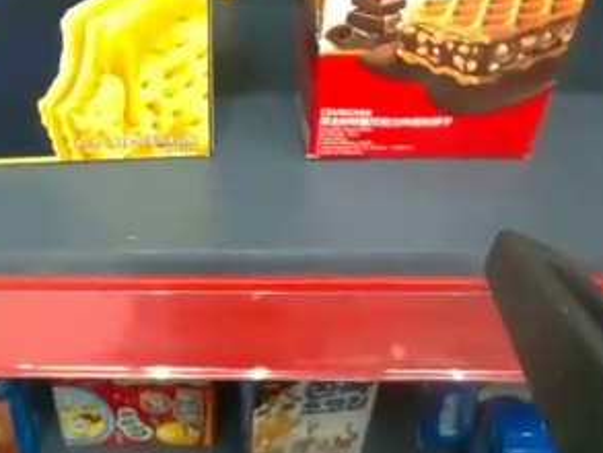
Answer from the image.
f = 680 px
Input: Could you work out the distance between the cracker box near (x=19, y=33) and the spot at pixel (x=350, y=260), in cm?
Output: Around 15.4 cm.
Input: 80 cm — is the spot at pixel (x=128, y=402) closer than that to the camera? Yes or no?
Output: Yes.
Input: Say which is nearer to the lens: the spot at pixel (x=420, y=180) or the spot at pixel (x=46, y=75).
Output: The spot at pixel (x=46, y=75), I think.
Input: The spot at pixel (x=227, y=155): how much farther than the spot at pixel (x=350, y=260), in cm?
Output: The gap is 4.4 cm.
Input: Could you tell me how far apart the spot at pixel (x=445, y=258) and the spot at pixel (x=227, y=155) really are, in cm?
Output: Close to 10.4 cm.
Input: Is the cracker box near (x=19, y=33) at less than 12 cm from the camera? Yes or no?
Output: No.
